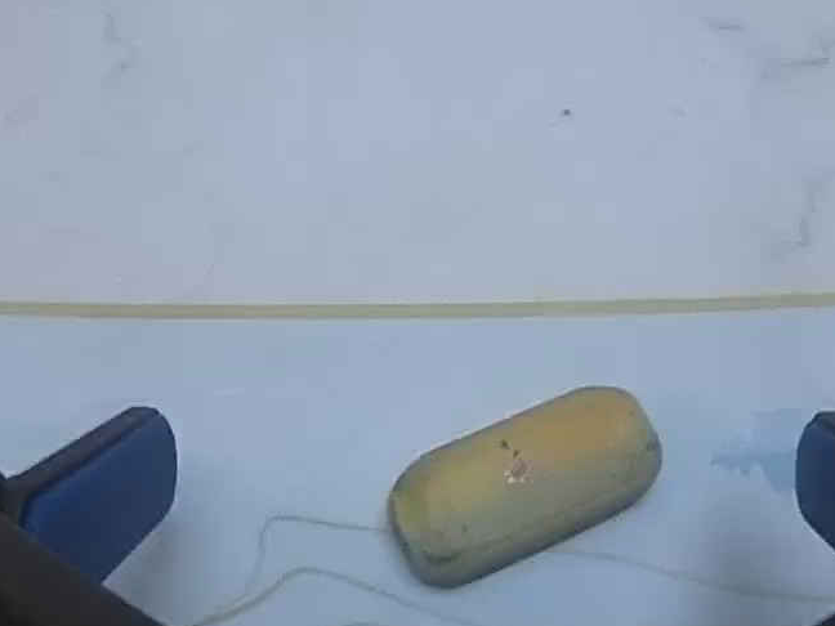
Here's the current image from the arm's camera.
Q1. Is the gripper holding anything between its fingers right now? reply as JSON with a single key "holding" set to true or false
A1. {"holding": false}

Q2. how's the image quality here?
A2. a bit soft, low detail

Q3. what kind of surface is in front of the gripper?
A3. pale, scuffed flat surface

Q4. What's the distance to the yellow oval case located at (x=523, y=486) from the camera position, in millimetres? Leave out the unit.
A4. 165

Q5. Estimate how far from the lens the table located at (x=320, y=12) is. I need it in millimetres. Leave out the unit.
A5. 277

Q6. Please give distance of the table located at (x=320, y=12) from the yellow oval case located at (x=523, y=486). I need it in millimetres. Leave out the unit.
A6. 164

